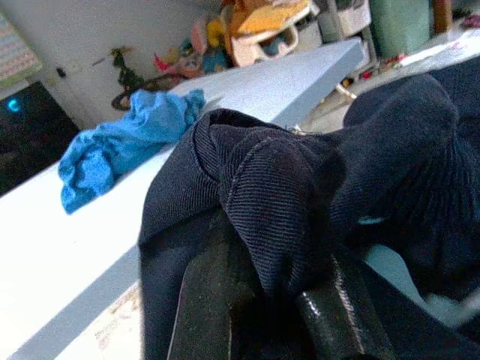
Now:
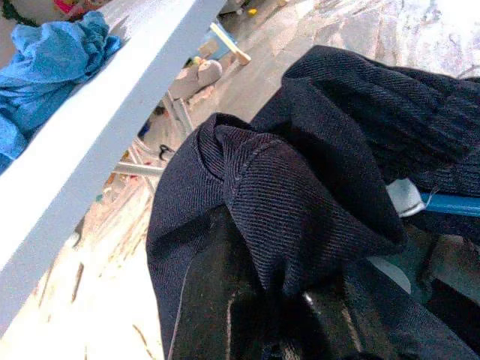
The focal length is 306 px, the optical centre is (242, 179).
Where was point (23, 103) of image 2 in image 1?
[123, 152]
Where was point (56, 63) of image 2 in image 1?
[161, 127]
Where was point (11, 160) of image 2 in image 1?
[97, 194]
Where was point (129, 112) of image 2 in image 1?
hidden
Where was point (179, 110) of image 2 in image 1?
hidden
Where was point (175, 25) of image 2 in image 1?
[267, 120]
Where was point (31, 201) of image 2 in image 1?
[111, 241]
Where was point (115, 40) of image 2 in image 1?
hidden
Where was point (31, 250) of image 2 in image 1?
[100, 288]
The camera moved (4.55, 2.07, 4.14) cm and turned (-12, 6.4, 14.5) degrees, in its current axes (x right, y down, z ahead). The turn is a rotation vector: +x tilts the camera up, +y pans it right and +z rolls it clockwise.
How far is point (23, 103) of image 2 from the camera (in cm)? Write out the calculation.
In image 1: (123, 152)
Lens distortion: small
With the camera's turn undone = (123, 152) rotated by (12, -6.4, -14.5) degrees = (66, 121)
Disparity in x = 66 − 23 = 43 px
Pixels from centre = 66 − 242 = -176 px
Depth = (focal length × move right − pixels from centre × move ahead) ÷ disparity = (306 × 4.55 − (-176) × 4.14) ÷ 43 = (1392.3 − (-728.64)) ÷ 43 = 2120.94 ÷ 43 = 49.3 cm
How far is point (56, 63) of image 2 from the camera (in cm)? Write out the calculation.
In image 1: (161, 127)
Lens distortion: small
With the camera's turn undone = (161, 127) rotated by (12, -6.4, -14.5) degrees = (98, 84)
Disparity in x = 98 − 56 = 42 px
Pixels from centre = 98 − 242 = -144 px
Depth = (focal length × move right − pixels from centre × move ahead) ÷ disparity = (306 × 4.55 − (-144) × 4.14) ÷ 42 = (1392.3 − (-596.16)) ÷ 42 = 1988.46 ÷ 42 = 47.3 cm
